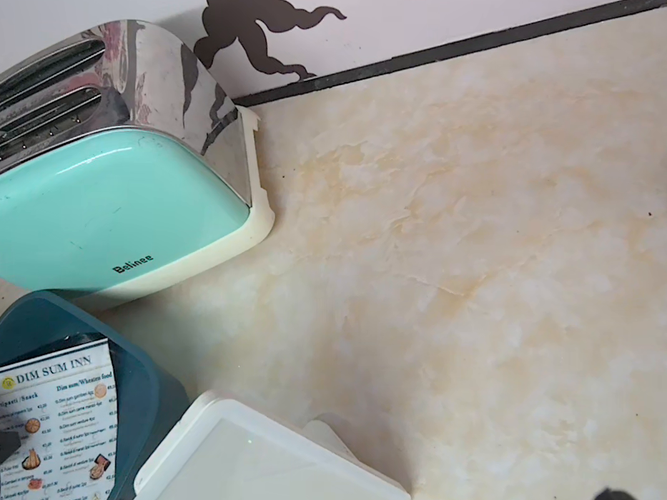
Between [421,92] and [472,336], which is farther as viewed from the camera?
[421,92]

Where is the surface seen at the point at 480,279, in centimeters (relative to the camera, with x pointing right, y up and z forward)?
(13.5, -2.5, 42.7)

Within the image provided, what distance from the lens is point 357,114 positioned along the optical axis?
0.560m

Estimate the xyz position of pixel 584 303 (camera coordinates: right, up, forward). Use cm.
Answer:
(21.0, -4.1, 38.6)

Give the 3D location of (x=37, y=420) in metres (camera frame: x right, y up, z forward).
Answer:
(-0.307, -0.167, 0.524)

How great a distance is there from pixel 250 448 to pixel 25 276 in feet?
1.213

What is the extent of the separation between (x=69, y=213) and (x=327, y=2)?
34.6 centimetres

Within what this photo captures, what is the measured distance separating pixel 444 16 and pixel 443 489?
0.469 metres

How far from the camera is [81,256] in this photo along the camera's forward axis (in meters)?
0.489

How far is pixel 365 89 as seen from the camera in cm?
57.2

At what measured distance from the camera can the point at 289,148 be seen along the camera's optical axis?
22.74 inches

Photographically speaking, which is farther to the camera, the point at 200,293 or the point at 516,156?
the point at 200,293

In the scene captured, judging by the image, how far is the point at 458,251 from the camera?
446 millimetres

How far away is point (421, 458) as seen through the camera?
38.6cm

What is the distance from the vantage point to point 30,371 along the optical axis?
1.694ft

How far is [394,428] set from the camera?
1.325 ft

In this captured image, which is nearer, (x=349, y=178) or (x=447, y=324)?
(x=447, y=324)

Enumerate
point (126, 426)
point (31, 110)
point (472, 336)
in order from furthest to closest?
1. point (126, 426)
2. point (31, 110)
3. point (472, 336)

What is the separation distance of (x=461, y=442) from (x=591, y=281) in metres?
0.166

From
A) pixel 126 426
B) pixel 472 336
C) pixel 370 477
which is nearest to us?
pixel 370 477

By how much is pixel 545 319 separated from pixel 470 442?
4.46 inches

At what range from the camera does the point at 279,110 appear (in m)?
0.610

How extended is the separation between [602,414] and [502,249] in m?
0.150
